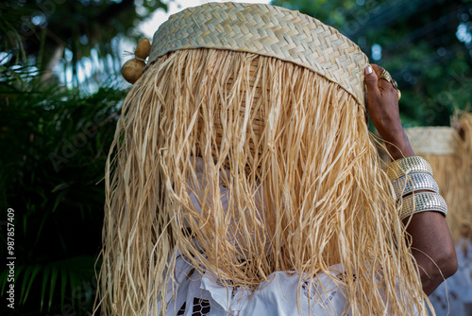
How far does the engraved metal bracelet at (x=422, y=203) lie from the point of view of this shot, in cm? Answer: 98.6
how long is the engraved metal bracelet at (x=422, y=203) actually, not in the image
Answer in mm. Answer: 73
